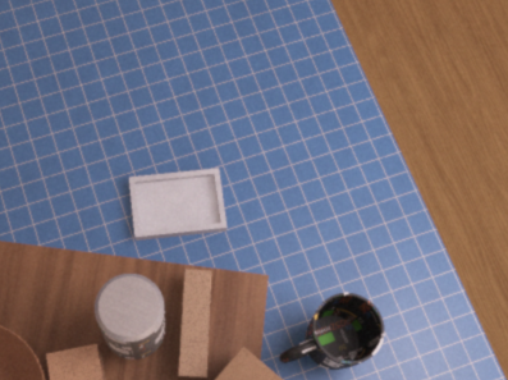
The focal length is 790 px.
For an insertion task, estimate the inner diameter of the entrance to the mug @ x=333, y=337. Approximately 2.6 in
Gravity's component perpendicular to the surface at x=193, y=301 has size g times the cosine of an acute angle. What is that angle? Approximately 0 deg
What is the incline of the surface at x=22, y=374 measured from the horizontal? Approximately 39 deg
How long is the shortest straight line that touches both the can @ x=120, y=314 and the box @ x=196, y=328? Approximately 0.7 in
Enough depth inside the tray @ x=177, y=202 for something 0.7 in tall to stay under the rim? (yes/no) No
